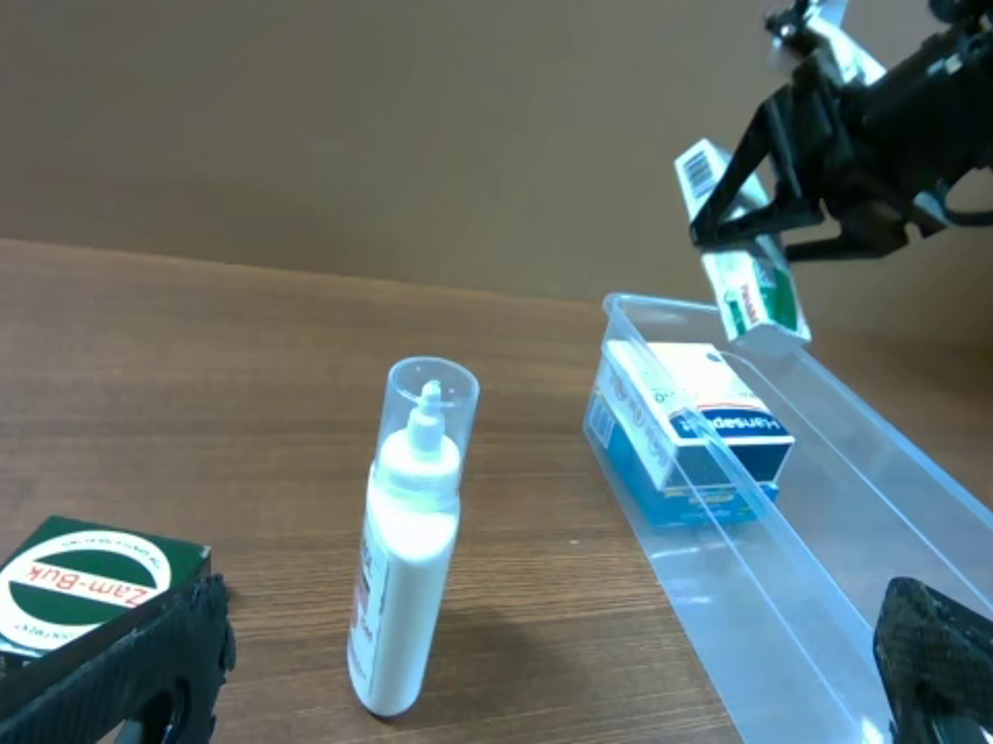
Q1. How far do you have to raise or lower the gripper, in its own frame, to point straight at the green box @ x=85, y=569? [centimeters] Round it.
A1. down: 11 centimeters

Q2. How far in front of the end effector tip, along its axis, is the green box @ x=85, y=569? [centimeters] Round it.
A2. about 12 centimeters

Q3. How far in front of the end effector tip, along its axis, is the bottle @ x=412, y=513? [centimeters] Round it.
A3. about 10 centimeters

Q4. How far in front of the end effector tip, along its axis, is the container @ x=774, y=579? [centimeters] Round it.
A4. about 14 centimeters

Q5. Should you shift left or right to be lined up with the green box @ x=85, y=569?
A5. left

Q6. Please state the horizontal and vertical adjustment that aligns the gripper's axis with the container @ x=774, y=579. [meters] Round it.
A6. right: 0.09 meters and down: 0.12 meters

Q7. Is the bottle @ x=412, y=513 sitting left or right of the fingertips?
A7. left

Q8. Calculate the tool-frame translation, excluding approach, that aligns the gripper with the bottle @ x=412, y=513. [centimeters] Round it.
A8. left: 5 centimeters and down: 6 centimeters

